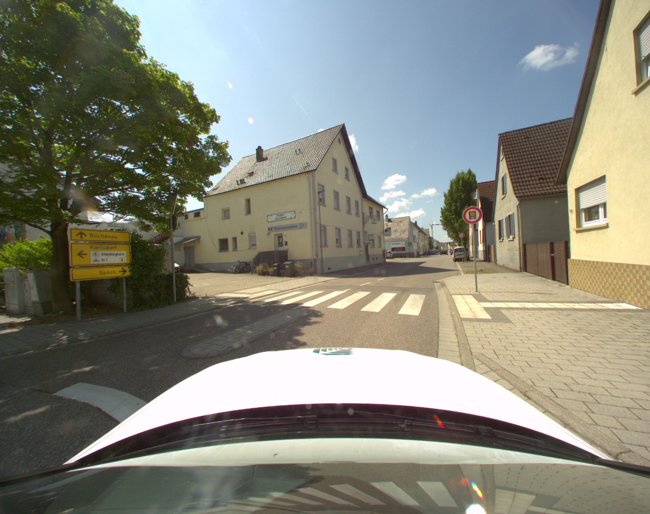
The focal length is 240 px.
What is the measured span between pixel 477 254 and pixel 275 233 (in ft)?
102

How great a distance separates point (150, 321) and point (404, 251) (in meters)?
51.1

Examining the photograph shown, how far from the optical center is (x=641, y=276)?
16.9ft

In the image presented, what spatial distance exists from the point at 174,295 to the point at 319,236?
11.8 meters

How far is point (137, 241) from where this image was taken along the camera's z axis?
8.24 meters

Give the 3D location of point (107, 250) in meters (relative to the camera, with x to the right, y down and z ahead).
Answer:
(-6.68, -0.14, 7.32)

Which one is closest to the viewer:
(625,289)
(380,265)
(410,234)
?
(625,289)

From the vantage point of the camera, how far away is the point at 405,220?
56218 millimetres

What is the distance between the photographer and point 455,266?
2100 cm

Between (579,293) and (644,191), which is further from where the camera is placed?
(579,293)

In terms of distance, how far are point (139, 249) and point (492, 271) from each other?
57.1ft

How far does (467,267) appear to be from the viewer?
62.6 ft

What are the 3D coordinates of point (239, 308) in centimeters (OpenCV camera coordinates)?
(-282, 162, 761)

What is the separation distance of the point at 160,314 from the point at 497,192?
75.3ft

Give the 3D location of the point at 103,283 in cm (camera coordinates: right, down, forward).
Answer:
(-803, 97, 863)

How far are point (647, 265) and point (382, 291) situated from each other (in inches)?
251

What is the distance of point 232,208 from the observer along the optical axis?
75.1ft

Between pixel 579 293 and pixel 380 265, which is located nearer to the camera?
pixel 579 293

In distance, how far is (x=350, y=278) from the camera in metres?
15.2

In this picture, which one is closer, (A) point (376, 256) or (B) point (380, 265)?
(B) point (380, 265)

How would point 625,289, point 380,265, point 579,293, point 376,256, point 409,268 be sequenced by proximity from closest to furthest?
point 625,289 < point 579,293 < point 409,268 < point 380,265 < point 376,256

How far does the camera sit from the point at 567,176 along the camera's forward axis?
323 inches

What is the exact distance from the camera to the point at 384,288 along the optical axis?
33.7 feet
